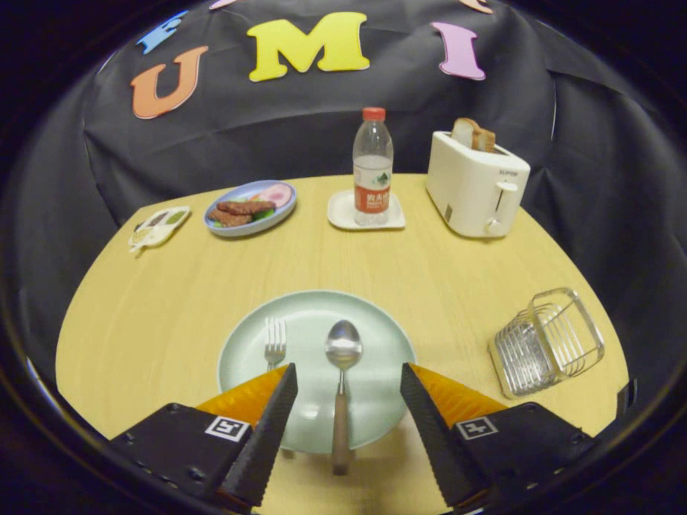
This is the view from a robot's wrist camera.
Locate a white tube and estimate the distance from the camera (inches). I don't see the white tube anywhere in the frame.
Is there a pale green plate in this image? yes
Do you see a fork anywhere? yes
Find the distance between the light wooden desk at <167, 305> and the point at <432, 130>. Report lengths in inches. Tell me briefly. Somewhere around 32.8 inches.
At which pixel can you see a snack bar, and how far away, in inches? I don't see any snack bar in this image.
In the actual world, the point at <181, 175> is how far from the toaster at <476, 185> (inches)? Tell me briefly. Close to 34.3 inches.
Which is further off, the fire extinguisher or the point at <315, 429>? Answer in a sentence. I don't see the fire extinguisher anywhere in the frame.
